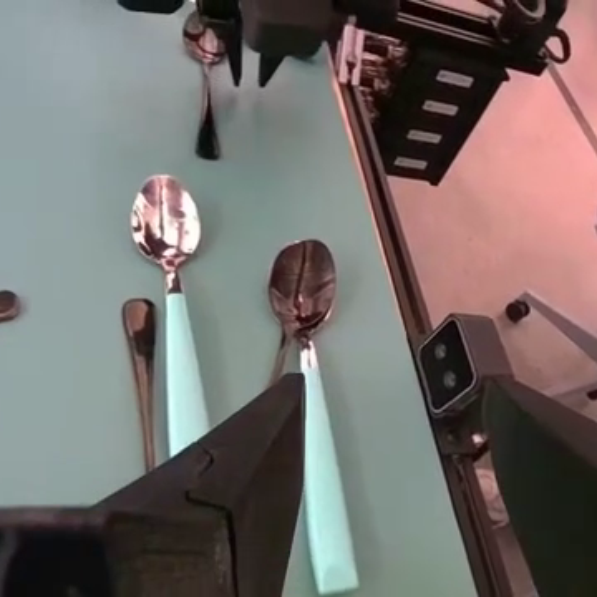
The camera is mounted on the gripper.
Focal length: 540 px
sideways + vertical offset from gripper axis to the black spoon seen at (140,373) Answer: Left by 11 cm, down by 7 cm.
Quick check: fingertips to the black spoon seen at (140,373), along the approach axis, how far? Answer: 14 cm.
